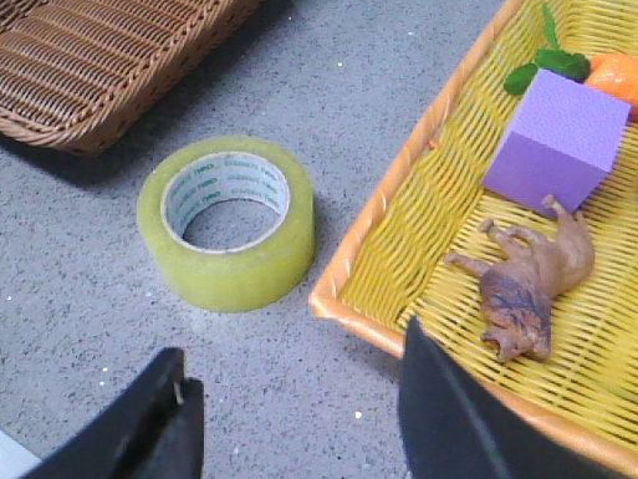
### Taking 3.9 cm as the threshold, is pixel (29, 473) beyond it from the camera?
yes

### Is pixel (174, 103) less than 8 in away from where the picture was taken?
no

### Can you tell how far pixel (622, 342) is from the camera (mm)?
approximately 364 mm

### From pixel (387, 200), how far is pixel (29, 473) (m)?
approximately 0.295 m

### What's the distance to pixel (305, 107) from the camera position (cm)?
approximately 49.4 cm

